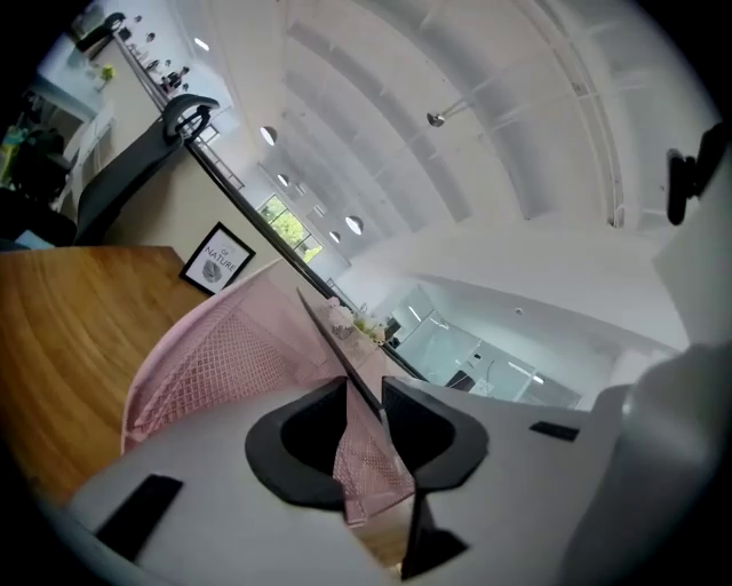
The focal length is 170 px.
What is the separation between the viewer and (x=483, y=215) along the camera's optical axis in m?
2.59

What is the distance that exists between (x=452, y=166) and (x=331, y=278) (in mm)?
5098

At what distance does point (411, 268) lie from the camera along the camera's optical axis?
3.17 m

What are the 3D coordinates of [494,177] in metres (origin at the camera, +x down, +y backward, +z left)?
(-1.647, -1.886, -1.833)

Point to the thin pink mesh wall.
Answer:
(366,445)

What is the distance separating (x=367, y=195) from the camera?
4427 millimetres

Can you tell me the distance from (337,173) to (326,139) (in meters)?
1.02

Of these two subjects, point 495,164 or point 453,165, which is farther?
point 453,165

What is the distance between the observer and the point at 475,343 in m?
3.23

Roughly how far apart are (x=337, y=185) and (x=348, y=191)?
0.41 metres

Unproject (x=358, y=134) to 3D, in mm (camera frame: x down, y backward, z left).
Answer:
(-3394, -2955, 185)

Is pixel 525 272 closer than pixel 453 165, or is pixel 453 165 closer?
pixel 525 272

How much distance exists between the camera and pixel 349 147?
338.6 centimetres

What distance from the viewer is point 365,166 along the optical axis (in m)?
3.63

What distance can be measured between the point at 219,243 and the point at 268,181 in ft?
22.45

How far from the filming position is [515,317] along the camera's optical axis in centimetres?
271.7

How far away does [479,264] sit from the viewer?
1981 millimetres

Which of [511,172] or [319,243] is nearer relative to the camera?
[511,172]
